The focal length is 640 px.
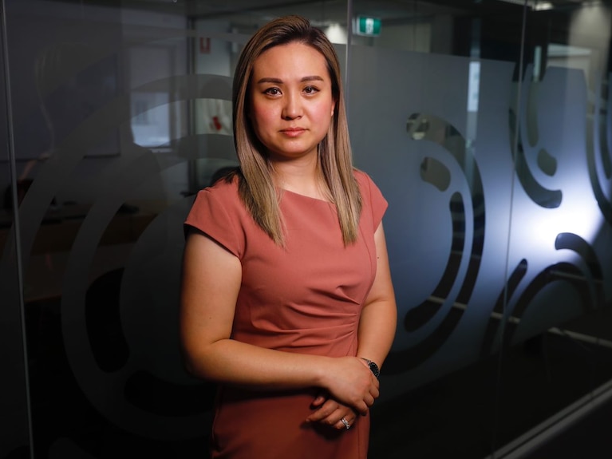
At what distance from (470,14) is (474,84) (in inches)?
11.2

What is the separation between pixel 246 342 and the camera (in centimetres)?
146

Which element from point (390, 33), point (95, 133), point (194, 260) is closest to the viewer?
point (194, 260)

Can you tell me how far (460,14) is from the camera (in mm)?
2622

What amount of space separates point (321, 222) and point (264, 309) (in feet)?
0.77

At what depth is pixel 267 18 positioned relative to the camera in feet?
6.77

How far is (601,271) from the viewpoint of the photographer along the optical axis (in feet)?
12.1

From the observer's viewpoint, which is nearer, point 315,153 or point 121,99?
point 315,153

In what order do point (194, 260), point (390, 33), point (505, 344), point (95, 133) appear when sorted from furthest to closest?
point (505, 344)
point (390, 33)
point (95, 133)
point (194, 260)

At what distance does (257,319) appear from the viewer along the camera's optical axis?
1436 millimetres

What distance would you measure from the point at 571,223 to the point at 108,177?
8.45ft

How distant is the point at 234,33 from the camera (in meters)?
1.98

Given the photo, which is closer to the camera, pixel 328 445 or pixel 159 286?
pixel 328 445

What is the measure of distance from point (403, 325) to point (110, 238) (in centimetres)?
137

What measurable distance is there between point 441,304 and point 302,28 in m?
1.74

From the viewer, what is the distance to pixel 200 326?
53.5 inches

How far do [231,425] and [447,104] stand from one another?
66.5 inches

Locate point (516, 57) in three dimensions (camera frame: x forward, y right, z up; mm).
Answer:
(2885, 954, 781)

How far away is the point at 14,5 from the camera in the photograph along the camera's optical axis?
1574 millimetres

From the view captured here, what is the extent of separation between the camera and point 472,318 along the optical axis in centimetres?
300

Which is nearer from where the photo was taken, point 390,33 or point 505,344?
point 390,33

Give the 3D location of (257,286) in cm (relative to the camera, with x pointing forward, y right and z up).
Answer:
(139, -11, -12)

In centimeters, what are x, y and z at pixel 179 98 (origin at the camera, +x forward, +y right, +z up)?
(187, -37, 38)
